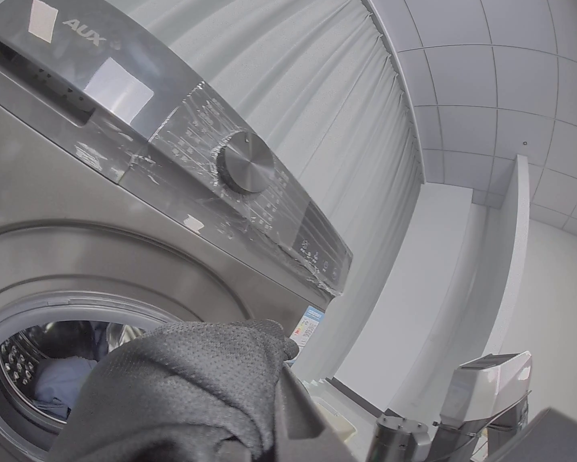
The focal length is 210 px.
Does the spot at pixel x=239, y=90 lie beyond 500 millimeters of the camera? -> yep
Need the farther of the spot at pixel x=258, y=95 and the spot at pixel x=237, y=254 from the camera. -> the spot at pixel x=258, y=95
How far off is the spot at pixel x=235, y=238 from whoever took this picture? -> approx. 205 millimeters
